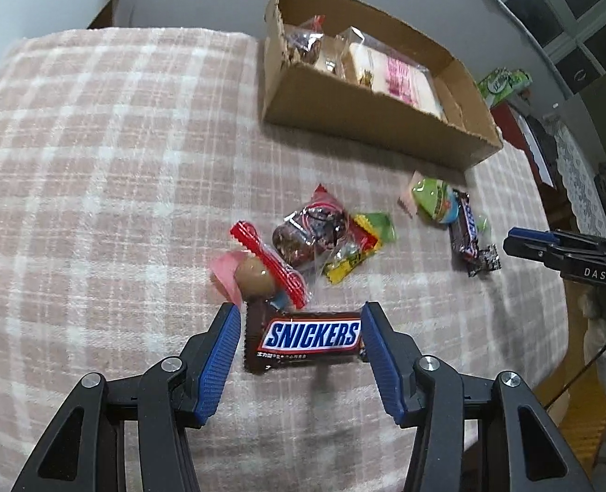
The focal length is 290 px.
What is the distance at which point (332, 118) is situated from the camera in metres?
0.202

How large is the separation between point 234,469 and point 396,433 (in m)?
0.118

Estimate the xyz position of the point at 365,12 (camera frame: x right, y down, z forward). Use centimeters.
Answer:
(7.1, -26.3, 24.0)

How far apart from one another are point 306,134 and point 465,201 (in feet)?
0.573

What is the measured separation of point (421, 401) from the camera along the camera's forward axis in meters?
0.067

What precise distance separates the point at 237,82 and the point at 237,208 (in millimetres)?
116

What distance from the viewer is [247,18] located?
1.740ft

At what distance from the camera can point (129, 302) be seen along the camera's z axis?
0.445ft

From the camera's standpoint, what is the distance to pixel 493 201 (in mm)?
316

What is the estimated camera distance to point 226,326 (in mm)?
103

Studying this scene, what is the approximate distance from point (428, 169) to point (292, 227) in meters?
0.191

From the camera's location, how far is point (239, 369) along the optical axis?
14.9 cm

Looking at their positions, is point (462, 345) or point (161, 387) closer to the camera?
point (161, 387)

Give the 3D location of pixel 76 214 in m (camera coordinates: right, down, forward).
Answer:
(-0.137, -0.018, 0.133)

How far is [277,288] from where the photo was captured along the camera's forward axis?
0.159 meters

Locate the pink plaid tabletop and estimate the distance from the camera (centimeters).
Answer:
[75, 167], 13.9 centimeters

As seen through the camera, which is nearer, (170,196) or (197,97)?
(170,196)

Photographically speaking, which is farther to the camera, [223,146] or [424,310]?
[424,310]
